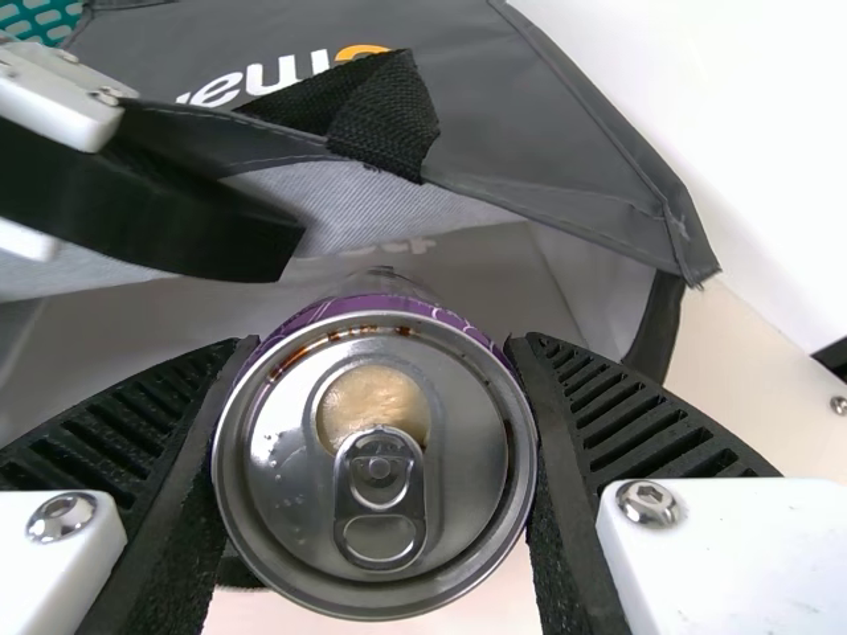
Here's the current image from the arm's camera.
- For a two-finger grasp, how wide is the can?
- 5.5 centimetres
- What's the camera's distance to the can?
- 8.3 centimetres
